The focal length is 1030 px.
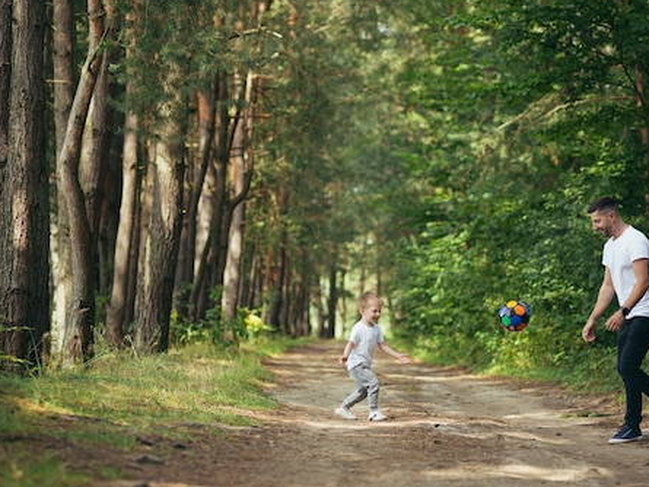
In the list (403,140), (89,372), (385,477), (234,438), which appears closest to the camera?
(385,477)

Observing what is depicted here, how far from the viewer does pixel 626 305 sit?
993 centimetres

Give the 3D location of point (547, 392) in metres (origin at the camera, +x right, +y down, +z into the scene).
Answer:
(3.75, 2.51, 17.24)

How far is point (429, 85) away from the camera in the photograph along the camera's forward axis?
102 ft

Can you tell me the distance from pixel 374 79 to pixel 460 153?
14.3m

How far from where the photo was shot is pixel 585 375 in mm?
17753

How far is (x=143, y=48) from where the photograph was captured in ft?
53.4

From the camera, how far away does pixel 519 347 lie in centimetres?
2325

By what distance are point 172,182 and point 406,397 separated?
6419 mm

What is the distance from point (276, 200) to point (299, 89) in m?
13.4

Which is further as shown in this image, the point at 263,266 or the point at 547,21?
the point at 263,266

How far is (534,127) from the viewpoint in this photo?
21392mm

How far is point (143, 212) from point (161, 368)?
1056 cm

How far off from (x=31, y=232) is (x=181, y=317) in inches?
503

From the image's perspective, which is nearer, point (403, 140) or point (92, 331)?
point (92, 331)

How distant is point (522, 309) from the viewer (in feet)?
61.8

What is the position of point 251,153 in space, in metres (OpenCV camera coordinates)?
(-2.05, -2.52, 28.99)

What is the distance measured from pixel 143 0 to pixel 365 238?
176ft

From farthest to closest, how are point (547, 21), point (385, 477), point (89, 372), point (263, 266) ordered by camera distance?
point (263, 266) > point (547, 21) > point (89, 372) > point (385, 477)

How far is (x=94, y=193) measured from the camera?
56.5 ft

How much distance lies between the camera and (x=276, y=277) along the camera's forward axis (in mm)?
53591

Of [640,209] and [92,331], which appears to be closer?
[92,331]

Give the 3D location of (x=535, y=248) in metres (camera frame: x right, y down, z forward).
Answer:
(4.40, 0.11, 21.41)
